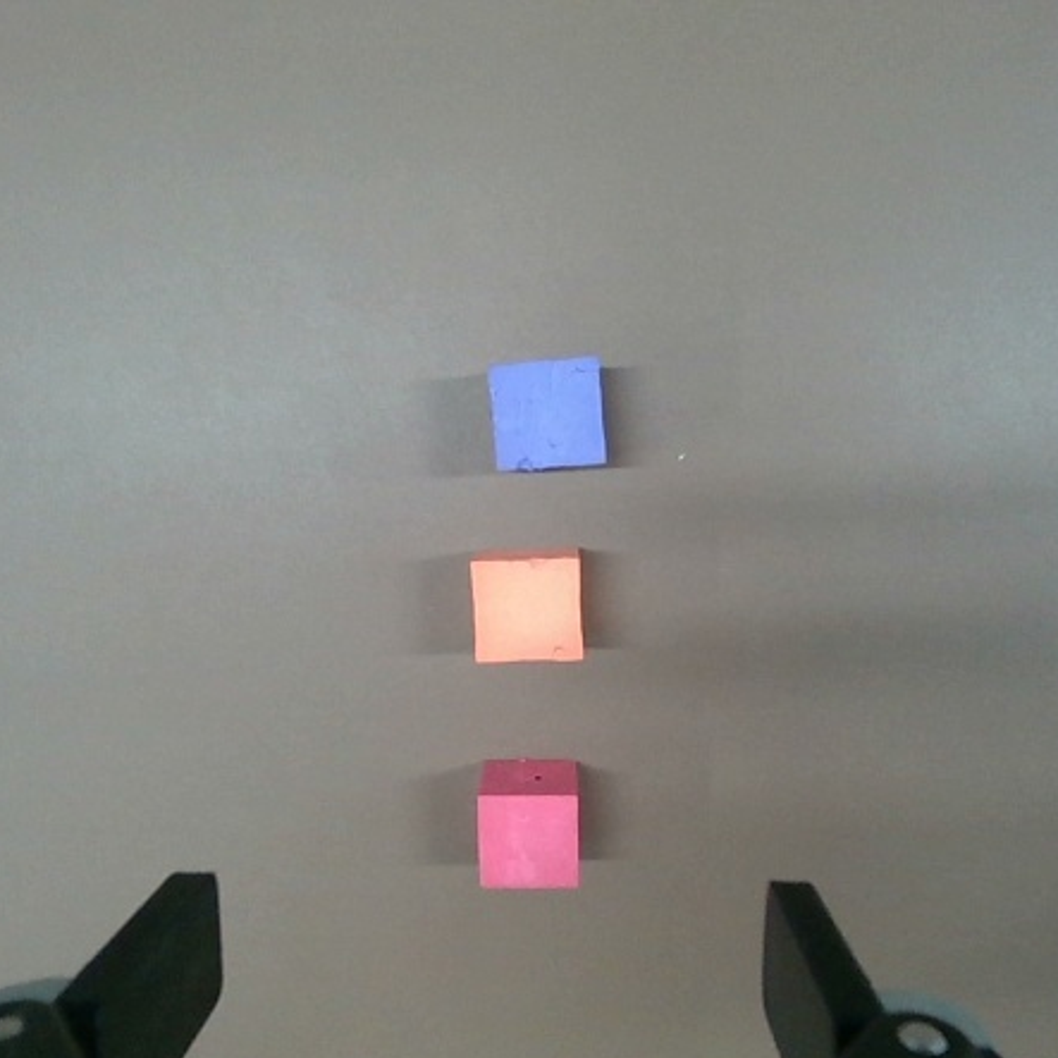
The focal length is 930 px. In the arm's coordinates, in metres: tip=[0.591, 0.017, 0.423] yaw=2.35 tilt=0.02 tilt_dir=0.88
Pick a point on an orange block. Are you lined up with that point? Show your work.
Orange block: pixel (526, 607)
Where the gripper would land: (533, 619)
Gap right in the image ≈ -0.004 m
Gap up in the image ≈ 0.007 m
Image right, in the arm's axes = (cos(yaw), sin(yaw)) = (cos(2.35), sin(2.35)) = (-0.703, 0.711)
Image up, in the arm's axes = (-sin(yaw), cos(yaw)) = (-0.711, -0.703)
Move = gap right × image right + gap up × image up = -0.004 × (-0.703, 0.711) + 0.007 × (-0.711, -0.703) = (-0.002, -0.008) m
Goal = tip + move = (0.591, 0.017) + (-0.002, -0.008) = (0.589, 0.009) m
Length of the move = √((-0.002)² + (-0.008)²) = 0.008 m
Lined up (within 0.02 m)? 0.008 < 0.02, so yes
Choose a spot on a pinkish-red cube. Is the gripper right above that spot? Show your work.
Pinkish-red cube: pixel (529, 827)
Where the gripper would land: (533, 619)
Gap right in the image ≈ -0.006 m
Gap up in the image ≈ -0.127 m
Image right, in the arm's axes = (cos(yaw), sin(yaw)) = (cos(2.35), sin(2.35)) = (-0.703, 0.711)
Image up, in the arm's axes = (-sin(yaw), cos(yaw)) = (-0.711, -0.703)
Move = gap right × image right + gap up × image up = -0.006 × (-0.703, 0.711) + (-0.127) × (-0.711, -0.703) = (0.095, 0.085) m
Goal = tip + move = (0.591, 0.017) + (0.095, 0.085) = (0.686, 0.102) m
Length of the move = √(0.095² + 0.085²) = 0.127 m
Lined up (within 0.02 m)? 0.127 ≥ 0.02, so no
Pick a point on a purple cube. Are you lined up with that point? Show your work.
Purple cube: pixel (548, 416)
Where the gripper would land: (533, 619)
Gap right in the image ≈ 0.011 m
Gap up in the image ≈ 0.115 m
Image right, in the arm's axes = (cos(yaw), sin(yaw)) = (cos(2.35), sin(2.35)) = (-0.703, 0.711)
Image up, in the arm's axes = (-sin(yaw), cos(yaw)) = (-0.711, -0.703)
Move = gap right × image right + gap up × image up = 0.011 × (-0.703, 0.711) + 0.115 × (-0.711, -0.703) = (-0.089, -0.073) m
Goal = tip + move = (0.591, 0.017) + (-0.089, -0.073) = (0.502, -0.056) m
Length of the move = √((-0.089)² + (-0.073)²) = 0.115 m
Lined up (within 0.02 m)? 0.115 ≥ 0.02, so no
